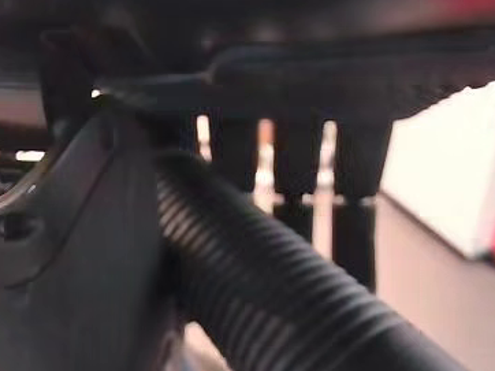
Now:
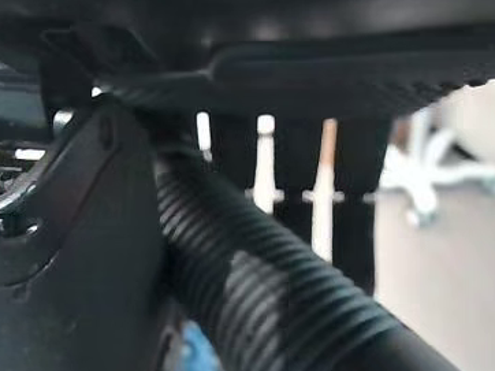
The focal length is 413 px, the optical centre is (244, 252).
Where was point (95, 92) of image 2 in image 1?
on the gripper
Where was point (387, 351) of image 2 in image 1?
on the gripper
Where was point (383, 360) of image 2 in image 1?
on the gripper
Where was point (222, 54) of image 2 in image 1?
on the gripper
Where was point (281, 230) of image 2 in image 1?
on the gripper
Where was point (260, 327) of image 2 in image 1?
moved
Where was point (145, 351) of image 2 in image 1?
on the gripper
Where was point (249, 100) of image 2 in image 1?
on the gripper
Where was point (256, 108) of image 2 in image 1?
on the gripper
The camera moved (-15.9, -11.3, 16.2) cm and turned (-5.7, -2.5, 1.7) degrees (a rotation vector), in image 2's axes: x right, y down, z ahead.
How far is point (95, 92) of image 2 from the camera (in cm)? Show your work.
Match in image 1: it moves with the camera, so can't triangulate
Depth ≈ 6.4 cm
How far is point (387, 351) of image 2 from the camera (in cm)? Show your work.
Match in image 1: it moves with the camera, so can't triangulate
Depth ≈ 6.5 cm
